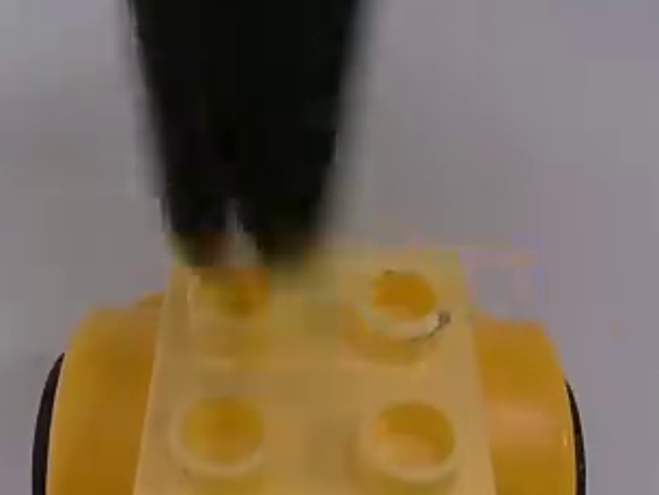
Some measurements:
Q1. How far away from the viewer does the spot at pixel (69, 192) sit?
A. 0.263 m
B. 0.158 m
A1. B. 0.158 m

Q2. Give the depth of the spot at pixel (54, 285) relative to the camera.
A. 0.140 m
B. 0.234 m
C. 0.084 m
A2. A. 0.140 m

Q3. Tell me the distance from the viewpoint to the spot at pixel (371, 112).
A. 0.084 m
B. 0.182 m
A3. B. 0.182 m

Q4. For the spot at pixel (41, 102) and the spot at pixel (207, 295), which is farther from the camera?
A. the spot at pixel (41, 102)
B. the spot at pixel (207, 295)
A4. A. the spot at pixel (41, 102)

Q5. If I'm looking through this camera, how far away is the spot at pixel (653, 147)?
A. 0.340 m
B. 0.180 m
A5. B. 0.180 m

